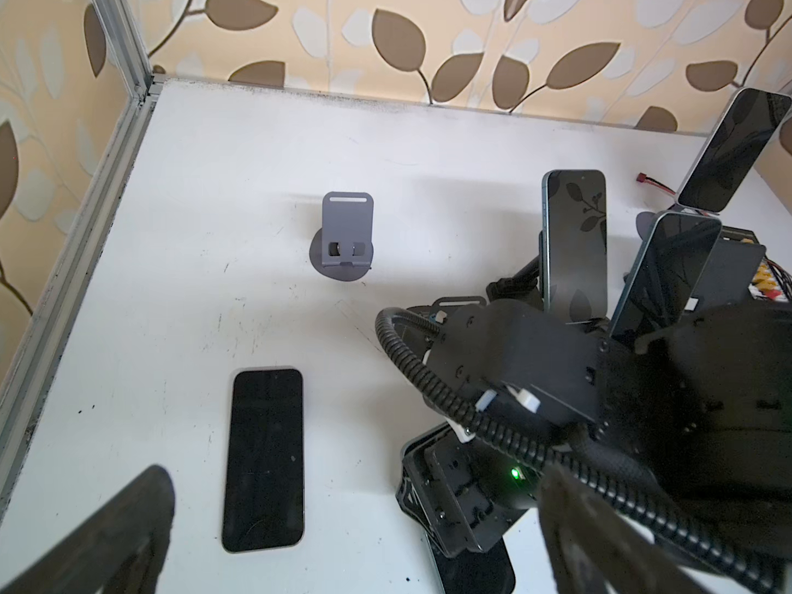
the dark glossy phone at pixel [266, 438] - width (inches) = 2.8
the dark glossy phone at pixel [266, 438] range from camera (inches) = 13.9
